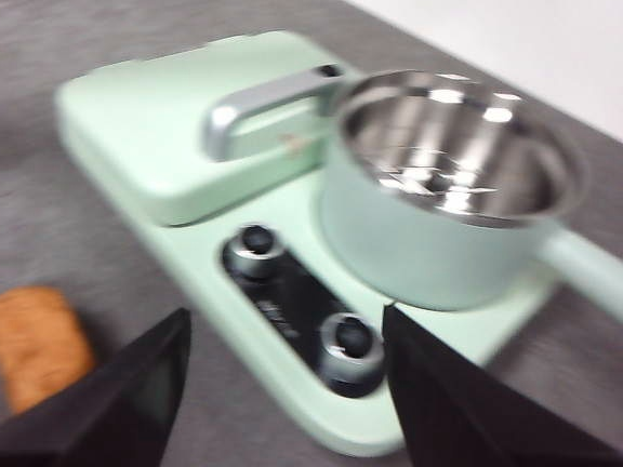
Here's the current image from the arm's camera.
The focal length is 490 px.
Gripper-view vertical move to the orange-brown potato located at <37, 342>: down
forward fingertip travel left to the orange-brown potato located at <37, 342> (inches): 4.8
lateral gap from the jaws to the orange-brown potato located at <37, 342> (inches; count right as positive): -5.5
